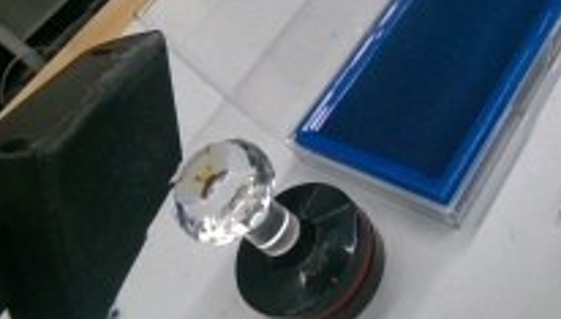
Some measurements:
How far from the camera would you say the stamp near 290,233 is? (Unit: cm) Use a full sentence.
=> Along the camera's viewing axis, the stamp near 290,233 is 21 cm out.
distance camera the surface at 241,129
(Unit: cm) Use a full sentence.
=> Judging by eye, the surface at 241,129 is 31 cm from the camera.
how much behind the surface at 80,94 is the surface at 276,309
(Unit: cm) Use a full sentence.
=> Along the optical axis, the surface at 276,309 is offset behind the surface at 80,94 by 13 cm.
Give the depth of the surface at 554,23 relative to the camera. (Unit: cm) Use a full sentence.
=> The estimated depth of the surface at 554,23 from the camera is 23 cm.
